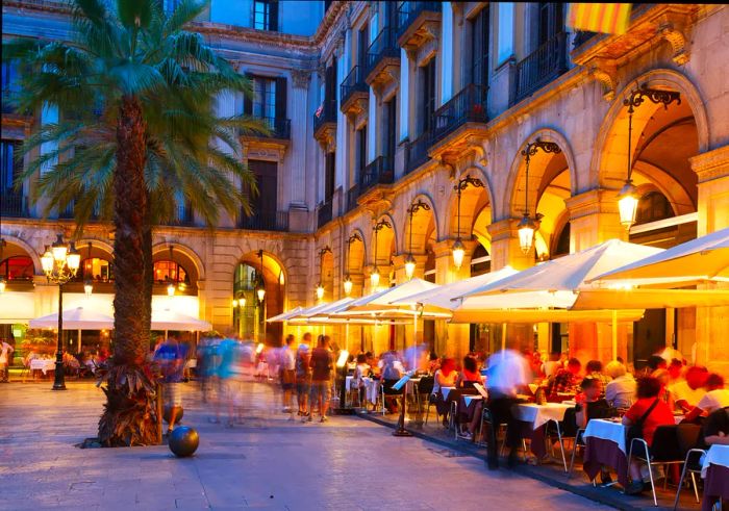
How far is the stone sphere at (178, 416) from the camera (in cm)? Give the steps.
Endpoints: (162, 415), (183, 415)
Real span ≈ 34.2 cm
Apparent span = 183 - 162 = 21 px
Focal length ≈ 810 px
Depth = focal length * real span / apparent span = 810 * 34.2 / 21 = 1319.1 cm
